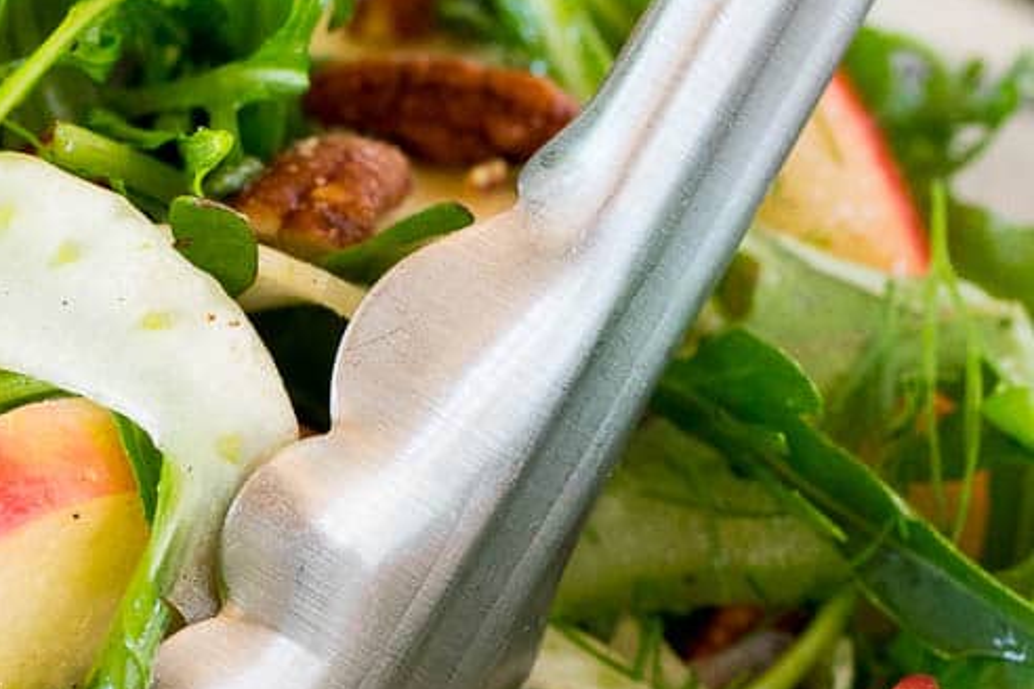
- Give me the depth of the toasted pecan near (442, 103). Use centimeters.
- Around 45.2 centimeters
- What's the depth to the spot at (148, 51) in centimeters?
- Around 42.9 centimeters
- Say the depth of the spot at (732, 654). Use centimeters.
- Around 43.8 centimeters
- How much is the distance from the toasted pecan near (442, 103) to the spot at (465, 351) in centimeters?
- Around 6.7 centimeters
- Can you tell how far the spot at (465, 351) is from the camera in centimeters?
- Around 38.9 centimeters
- How much distance separates the camera from the spot at (167, 406) in centimeters?
- Around 39.3 centimeters
